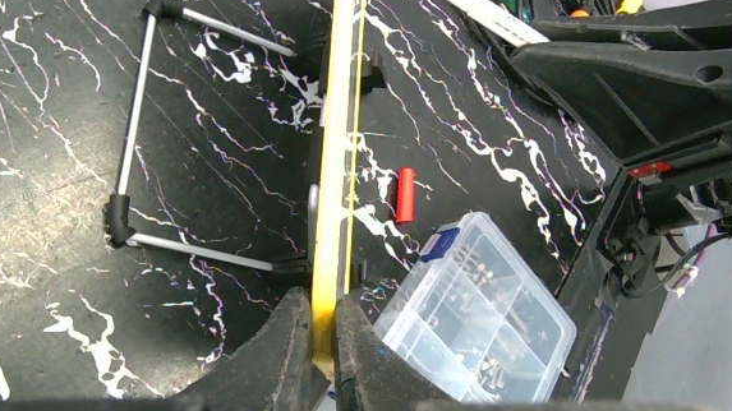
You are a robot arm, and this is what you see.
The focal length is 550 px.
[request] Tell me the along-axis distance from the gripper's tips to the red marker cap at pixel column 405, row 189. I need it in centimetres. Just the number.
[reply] 20.6
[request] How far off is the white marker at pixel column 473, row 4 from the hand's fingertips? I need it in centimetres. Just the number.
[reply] 17.0
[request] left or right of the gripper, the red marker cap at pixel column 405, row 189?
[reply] right
